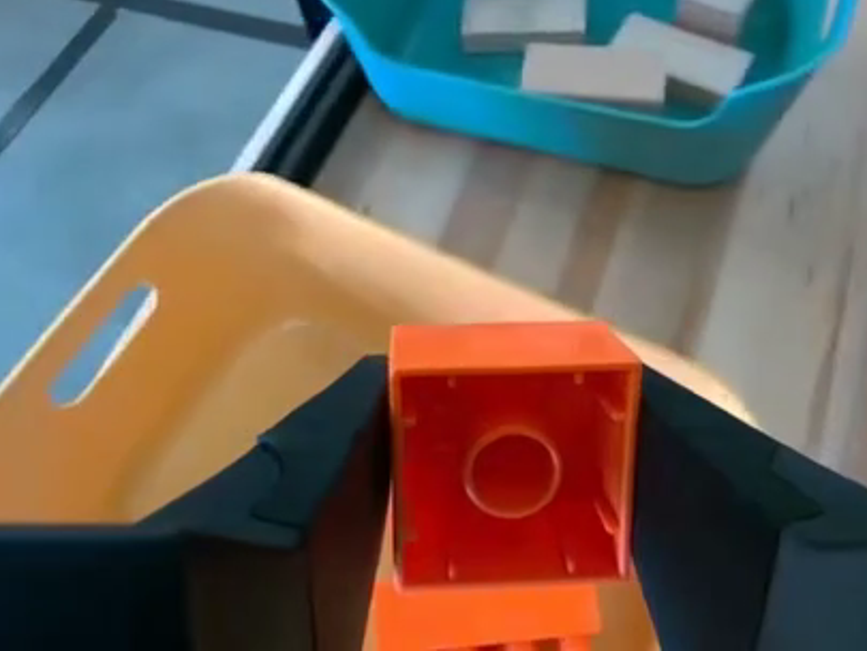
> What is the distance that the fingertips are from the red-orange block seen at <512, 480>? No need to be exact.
2 cm
